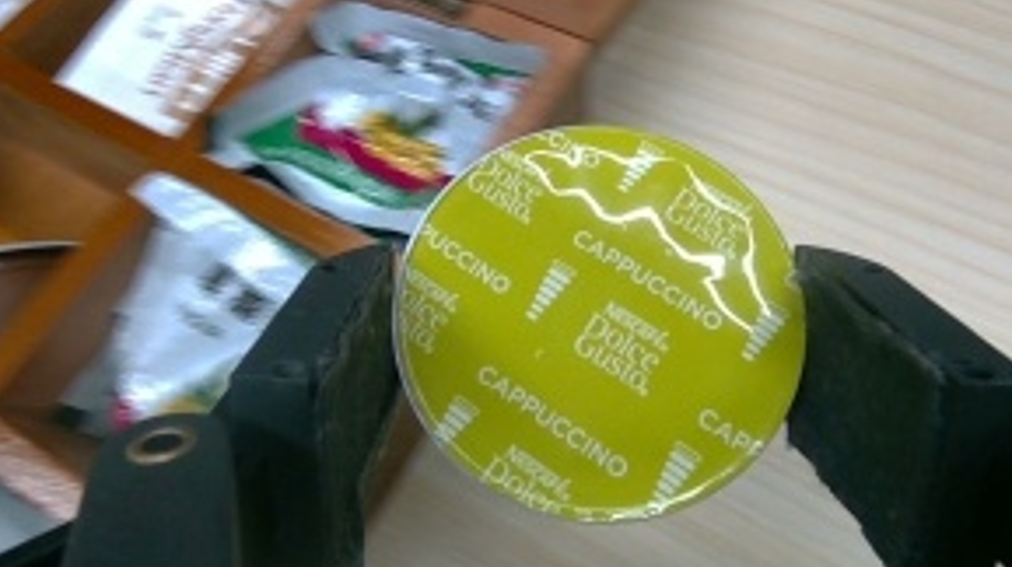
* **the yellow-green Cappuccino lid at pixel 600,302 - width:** 5 centimeters
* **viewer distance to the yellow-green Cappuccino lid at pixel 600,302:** 9 centimeters
